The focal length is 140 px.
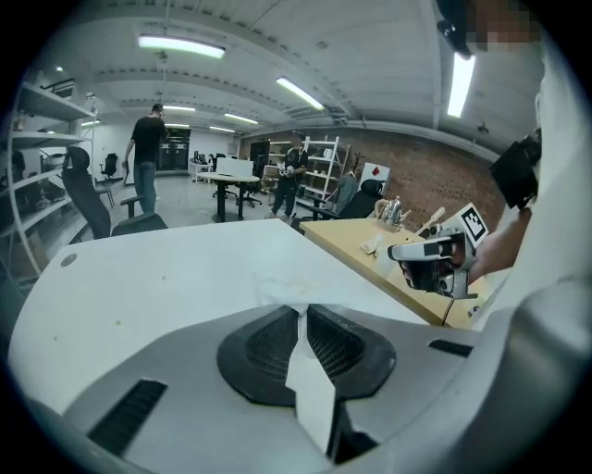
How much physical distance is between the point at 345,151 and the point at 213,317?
4.171 meters

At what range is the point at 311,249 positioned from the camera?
0.411 metres

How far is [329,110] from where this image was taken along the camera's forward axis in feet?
9.494

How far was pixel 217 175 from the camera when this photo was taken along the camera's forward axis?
70.29 inches

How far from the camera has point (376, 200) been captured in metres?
1.114

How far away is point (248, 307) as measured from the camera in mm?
201

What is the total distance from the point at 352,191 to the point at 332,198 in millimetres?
800

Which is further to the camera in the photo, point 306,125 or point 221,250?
point 306,125

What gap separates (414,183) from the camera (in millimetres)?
2445

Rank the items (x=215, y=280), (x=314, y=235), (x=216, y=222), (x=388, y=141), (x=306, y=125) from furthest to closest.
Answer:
(x=306, y=125) → (x=388, y=141) → (x=216, y=222) → (x=314, y=235) → (x=215, y=280)

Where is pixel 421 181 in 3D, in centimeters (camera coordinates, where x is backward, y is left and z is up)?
(-234.6, -263.1, 115.6)

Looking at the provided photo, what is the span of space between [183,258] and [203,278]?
3.23 inches

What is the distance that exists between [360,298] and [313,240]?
1.113ft

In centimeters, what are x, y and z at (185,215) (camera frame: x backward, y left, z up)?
(-209.6, 205.3, 36.2)

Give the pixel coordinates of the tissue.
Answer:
[282,288]

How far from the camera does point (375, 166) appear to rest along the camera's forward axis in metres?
2.475

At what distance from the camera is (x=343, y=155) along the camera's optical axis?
336.3cm

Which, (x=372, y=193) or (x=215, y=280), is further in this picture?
(x=372, y=193)
